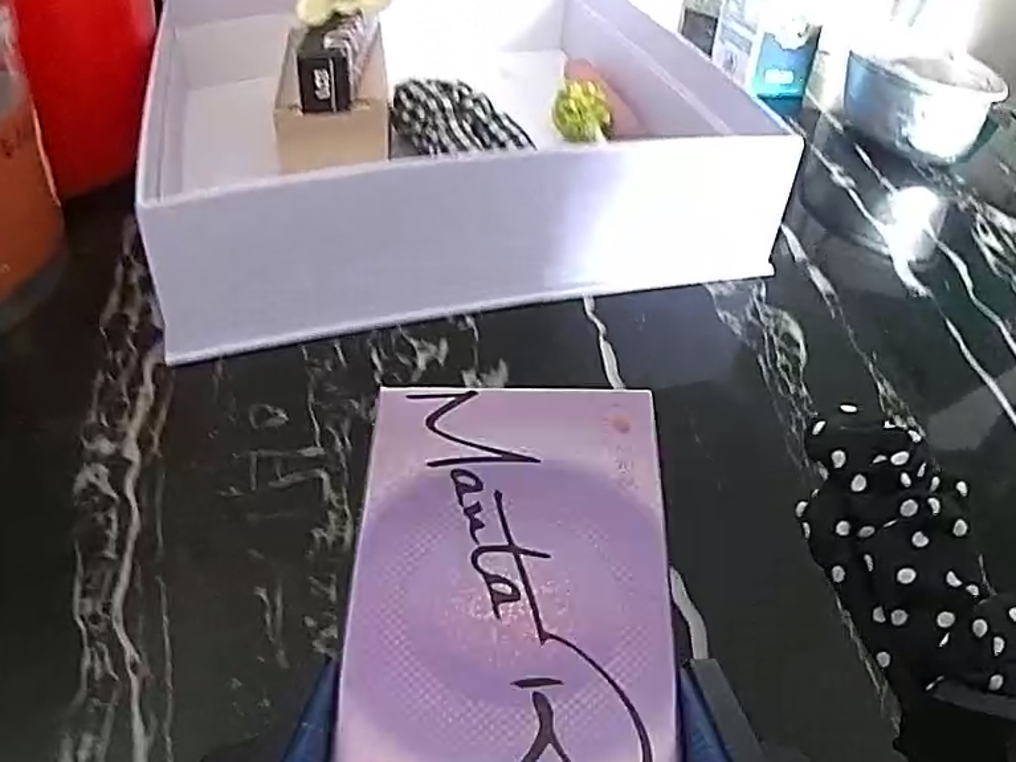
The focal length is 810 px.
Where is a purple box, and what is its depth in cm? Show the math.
Location: (515, 642)
Edges: (344, 647), (677, 650)
Span in the image = √((677 - 344)² + (650 - 647)²) = 333 px
Real span ≈ 4.9 cm
Depth = focal length · real span / span in the image = 810 · 4.9 / 333 = 11.9 cm
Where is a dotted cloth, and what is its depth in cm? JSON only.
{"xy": [900, 547], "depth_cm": 13.0}
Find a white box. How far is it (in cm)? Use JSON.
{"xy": [462, 257], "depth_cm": 25.4}
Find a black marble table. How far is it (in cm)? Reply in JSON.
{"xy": [965, 308], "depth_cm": 30.0}
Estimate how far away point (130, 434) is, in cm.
22.7
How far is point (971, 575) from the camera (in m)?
0.124
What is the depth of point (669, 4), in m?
0.433
